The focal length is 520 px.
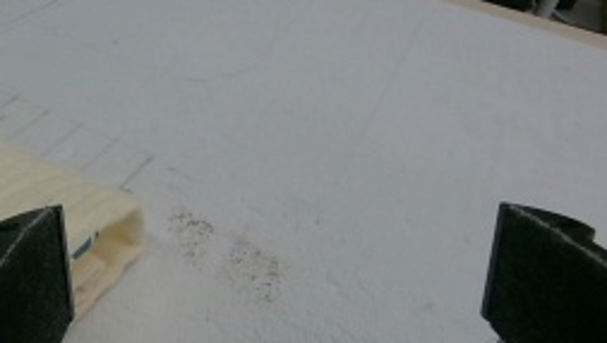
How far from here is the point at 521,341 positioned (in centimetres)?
9.6

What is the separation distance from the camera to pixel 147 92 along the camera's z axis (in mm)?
257

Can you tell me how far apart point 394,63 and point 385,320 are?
7.12 inches

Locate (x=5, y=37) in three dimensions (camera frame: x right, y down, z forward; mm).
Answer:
(-164, -75, 272)

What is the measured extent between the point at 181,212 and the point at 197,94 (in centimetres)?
8.3

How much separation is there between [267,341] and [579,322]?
4.11 inches

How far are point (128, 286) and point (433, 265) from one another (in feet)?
0.378

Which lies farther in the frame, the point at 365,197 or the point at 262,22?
the point at 262,22

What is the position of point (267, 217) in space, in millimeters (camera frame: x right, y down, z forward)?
(-15, 18, 209)

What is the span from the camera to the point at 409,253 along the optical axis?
0.210 metres

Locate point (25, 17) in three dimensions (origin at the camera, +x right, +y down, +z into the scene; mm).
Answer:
(-162, -91, 291)

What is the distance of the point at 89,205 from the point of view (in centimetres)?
16.6

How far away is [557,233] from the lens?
0.089m

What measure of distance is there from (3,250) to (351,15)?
0.319 meters

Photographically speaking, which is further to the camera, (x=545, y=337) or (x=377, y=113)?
(x=377, y=113)

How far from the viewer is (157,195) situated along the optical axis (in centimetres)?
20.6

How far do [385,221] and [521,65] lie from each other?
18.0cm

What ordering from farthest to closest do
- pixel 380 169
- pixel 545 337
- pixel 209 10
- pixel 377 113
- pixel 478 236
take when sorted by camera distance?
pixel 209 10 → pixel 377 113 → pixel 380 169 → pixel 478 236 → pixel 545 337

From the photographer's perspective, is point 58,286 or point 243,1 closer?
point 58,286

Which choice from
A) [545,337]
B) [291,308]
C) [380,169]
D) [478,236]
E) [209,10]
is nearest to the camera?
[545,337]

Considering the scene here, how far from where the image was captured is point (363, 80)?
302 mm

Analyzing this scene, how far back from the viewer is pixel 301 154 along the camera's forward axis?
24.2 cm

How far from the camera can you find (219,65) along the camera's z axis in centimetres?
28.7
